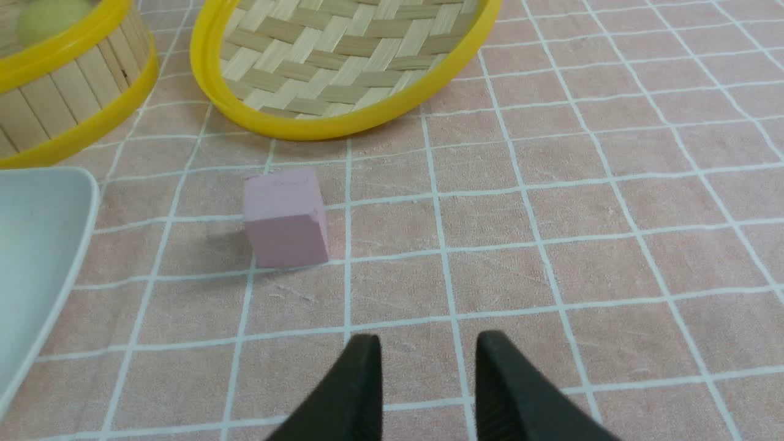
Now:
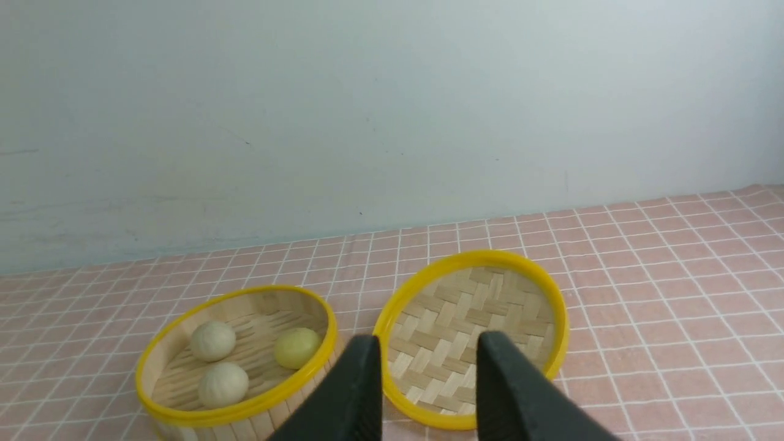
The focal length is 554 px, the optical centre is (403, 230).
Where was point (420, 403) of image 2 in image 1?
[265, 109]
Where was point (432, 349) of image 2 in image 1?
[292, 41]
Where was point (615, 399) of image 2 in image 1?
[562, 96]
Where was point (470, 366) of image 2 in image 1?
[348, 59]
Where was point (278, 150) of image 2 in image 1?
out of view
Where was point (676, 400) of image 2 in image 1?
[652, 95]
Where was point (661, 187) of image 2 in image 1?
out of view
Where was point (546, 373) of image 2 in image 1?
[464, 36]
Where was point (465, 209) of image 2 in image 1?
out of view
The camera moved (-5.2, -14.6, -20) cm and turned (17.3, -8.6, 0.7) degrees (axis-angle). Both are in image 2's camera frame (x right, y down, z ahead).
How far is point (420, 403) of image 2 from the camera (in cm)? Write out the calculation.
In image 1: (265, 109)
Lens distortion: small
Corrected for the turn = (265, 109) rotated by (-17.3, 8.6, -0.7) degrees = (353, 281)
Parallax in y = 281 − 403 = -122 px
Pixels from centre = 281 − 230 = 51 px
Depth = (focal length × move down − pixels from centre × move ahead) ÷ parallax = (554 × (-14.6) − 51 × (-20)) ÷ (-122) = (-8088.4 − (-1020)) ÷ (-122) = -7068.4 ÷ (-122) = 57.9 cm
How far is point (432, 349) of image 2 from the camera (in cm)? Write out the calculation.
In image 1: (292, 41)
Lens distortion: small
Corrected for the turn = (292, 41) rotated by (-17.3, 8.6, -0.7) degrees = (380, 218)
Parallax in y = 218 − 349 = -131 px
Pixels from centre = 218 − 230 = -12 px
Depth = (focal length × move down − pixels from centre × move ahead) ÷ parallax = (554 × (-14.6) − (-12) × (-20)) ÷ (-131) = (-8088.4 − 240) ÷ (-131) = -8328.4 ÷ (-131) = 63.6 cm
